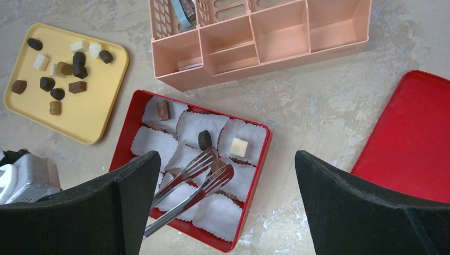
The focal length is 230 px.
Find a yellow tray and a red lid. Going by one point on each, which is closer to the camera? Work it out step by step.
Yellow tray: at (91, 122), depth ≈ 49.4 cm
Red lid: at (419, 138), depth ≈ 33.9 cm
Comparison: 33.9 < 49.4
Closer: red lid
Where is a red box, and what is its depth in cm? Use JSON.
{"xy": [127, 133], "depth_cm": 42.0}
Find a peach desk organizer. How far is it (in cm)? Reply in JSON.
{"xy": [255, 43], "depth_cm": 35.4}
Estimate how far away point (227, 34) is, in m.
0.379
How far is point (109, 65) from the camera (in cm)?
49.4
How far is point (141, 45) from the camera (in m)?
0.482
